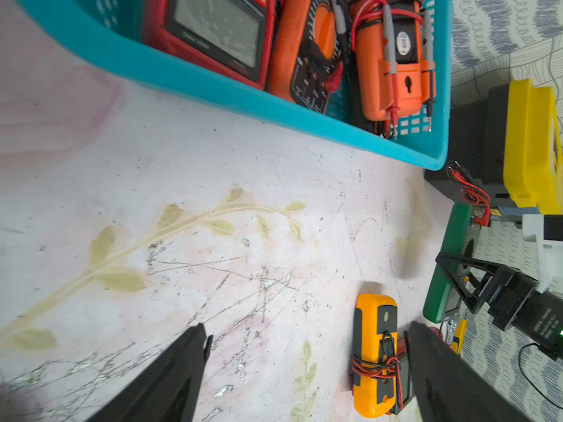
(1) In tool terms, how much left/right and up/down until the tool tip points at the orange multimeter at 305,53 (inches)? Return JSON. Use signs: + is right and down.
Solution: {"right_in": 0.0, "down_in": -4.2}
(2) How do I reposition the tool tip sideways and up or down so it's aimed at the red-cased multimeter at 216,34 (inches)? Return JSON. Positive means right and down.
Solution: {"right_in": -2.4, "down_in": -4.4}
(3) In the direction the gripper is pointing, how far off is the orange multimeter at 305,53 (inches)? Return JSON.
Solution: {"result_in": 7.1}
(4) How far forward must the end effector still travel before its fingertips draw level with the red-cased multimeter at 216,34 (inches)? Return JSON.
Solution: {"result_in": 5.1}
